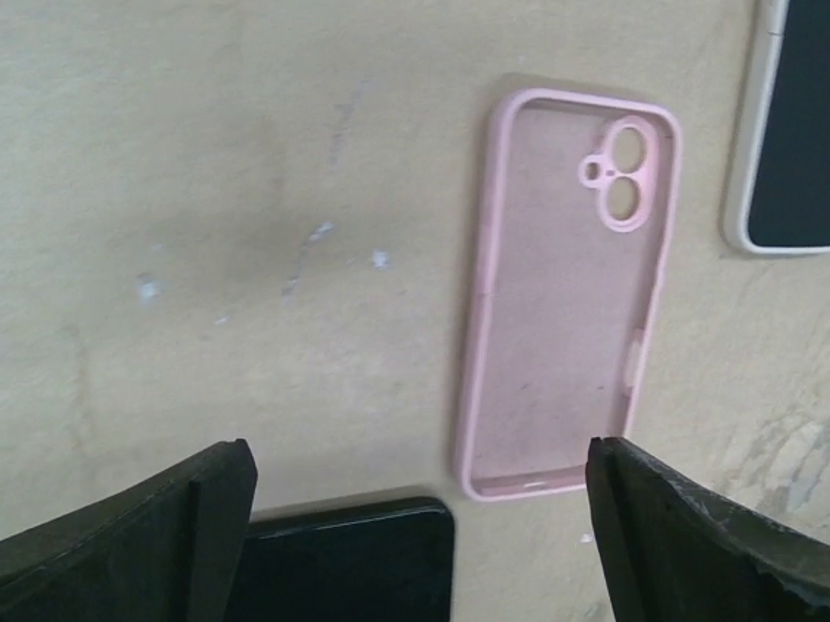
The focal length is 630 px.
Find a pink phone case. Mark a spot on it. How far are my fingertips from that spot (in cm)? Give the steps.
Where the fingertips would meet: pixel (422, 452), depth ~ 14.8 cm
Pink phone case: pixel (568, 257), depth ~ 23.8 cm
Ahead = object depth - fingertip depth = 23.8 - 14.8 = 9.0 cm
Right of the fingertips ~ 5.0 cm
Down from the fingertips ~ -5.8 cm
Total distance = sqrt(ahead**2 + right**2 + down**2) = sqrt(9.0**2 + 5.0**2 + (-5.8)**2) = 11.8 cm
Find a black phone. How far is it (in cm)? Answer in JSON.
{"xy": [343, 580], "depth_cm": 23.3}
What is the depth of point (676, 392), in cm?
28.4
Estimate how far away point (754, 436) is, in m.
0.316
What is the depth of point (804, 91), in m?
0.246
